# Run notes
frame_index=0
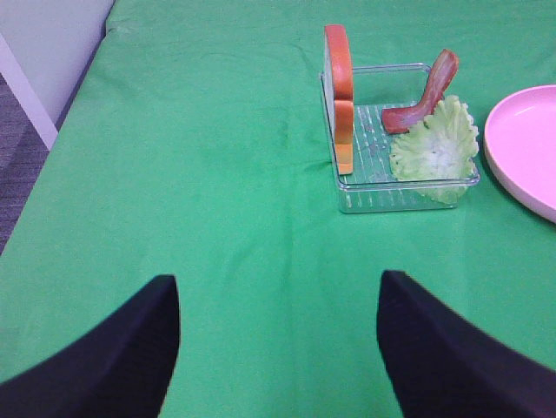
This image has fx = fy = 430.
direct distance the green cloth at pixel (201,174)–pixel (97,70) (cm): 27.2
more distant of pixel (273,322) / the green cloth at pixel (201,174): green cloth at pixel (201,174)
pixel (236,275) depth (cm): 40.1
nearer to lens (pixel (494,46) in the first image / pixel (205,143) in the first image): pixel (205,143) in the first image
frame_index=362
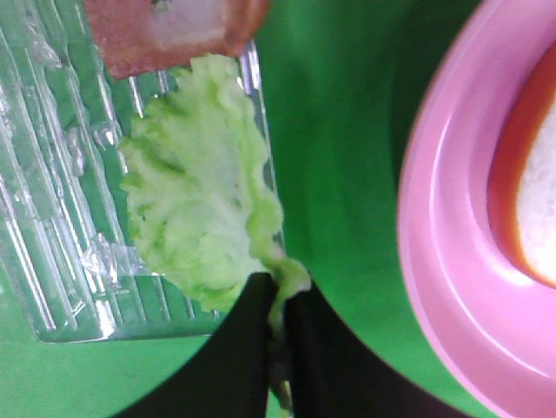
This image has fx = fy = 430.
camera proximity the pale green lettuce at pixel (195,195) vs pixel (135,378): pale green lettuce at pixel (195,195)
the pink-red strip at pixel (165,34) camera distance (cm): 14.6
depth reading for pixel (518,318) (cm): 16.8
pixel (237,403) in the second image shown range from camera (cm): 6.2
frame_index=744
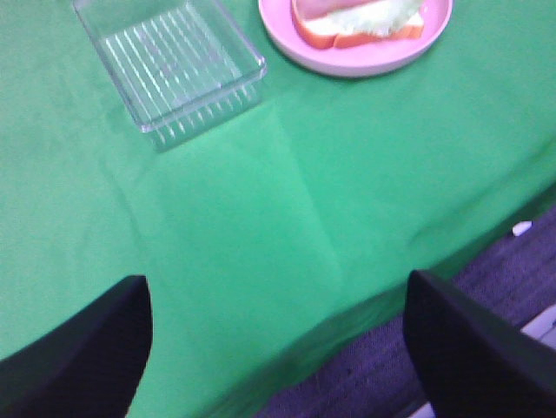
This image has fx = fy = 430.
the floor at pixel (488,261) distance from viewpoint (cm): 113.9
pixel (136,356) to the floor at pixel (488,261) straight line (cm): 119.8
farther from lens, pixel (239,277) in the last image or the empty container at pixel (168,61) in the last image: empty container at pixel (168,61) in the last image
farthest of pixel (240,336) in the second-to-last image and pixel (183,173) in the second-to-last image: pixel (183,173) in the second-to-last image
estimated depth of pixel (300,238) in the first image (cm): 42.5
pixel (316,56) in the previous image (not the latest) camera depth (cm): 14.8
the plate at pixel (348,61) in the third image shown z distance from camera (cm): 46.2
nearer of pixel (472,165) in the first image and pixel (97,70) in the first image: pixel (472,165) in the first image
